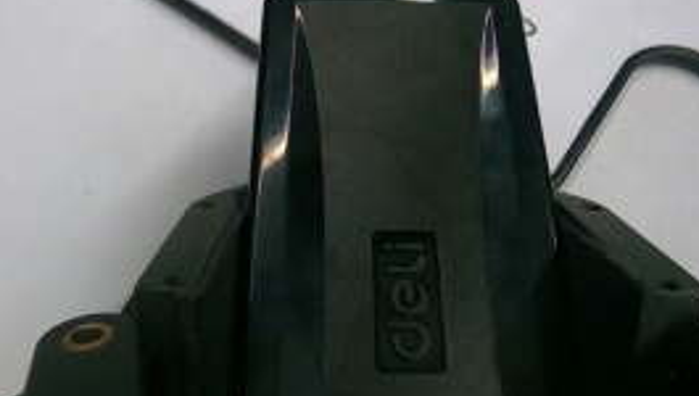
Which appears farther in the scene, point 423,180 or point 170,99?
point 170,99

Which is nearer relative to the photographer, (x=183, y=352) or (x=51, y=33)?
(x=183, y=352)

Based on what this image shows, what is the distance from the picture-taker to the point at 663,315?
0.065 m

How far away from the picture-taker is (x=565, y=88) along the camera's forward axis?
17.2 centimetres

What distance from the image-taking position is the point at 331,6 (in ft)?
0.315

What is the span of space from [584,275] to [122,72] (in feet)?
0.472

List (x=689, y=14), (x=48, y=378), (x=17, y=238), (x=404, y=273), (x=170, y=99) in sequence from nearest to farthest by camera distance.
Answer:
(x=48, y=378) → (x=404, y=273) → (x=17, y=238) → (x=170, y=99) → (x=689, y=14)

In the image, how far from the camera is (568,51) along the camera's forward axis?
0.585 feet

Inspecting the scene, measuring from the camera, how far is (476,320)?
3.00 inches

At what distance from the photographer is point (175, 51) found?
0.570 feet

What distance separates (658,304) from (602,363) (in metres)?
0.012

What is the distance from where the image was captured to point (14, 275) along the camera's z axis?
5.60 inches

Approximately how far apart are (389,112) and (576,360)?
0.044m

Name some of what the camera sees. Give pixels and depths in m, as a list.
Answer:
- black eraser (391, 249): 0.079 m

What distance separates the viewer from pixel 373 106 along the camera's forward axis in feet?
0.290

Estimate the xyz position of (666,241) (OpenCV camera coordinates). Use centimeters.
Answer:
(8.5, 1.2, 15.5)

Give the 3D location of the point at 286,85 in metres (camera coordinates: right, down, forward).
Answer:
(-0.010, -0.018, 0.089)

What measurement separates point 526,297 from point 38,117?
0.477 feet
